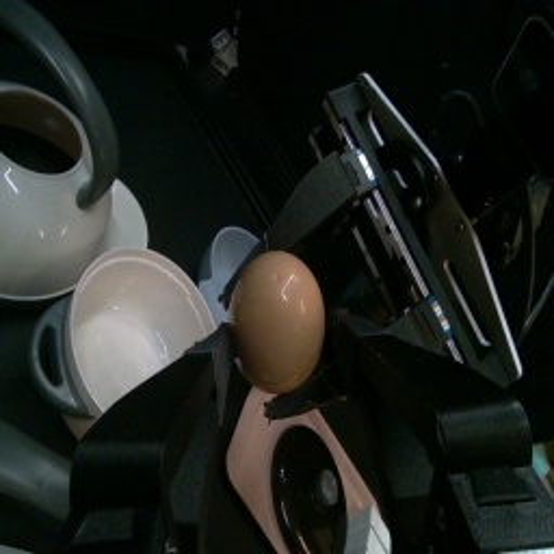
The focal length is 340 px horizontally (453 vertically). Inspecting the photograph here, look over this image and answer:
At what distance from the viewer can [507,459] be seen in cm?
7.2

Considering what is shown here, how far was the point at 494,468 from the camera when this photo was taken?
7.2 cm

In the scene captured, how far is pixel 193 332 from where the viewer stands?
285 mm

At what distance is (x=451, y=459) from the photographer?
0.071 m

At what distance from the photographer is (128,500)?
0.069 meters

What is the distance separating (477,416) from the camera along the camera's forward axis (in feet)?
0.239
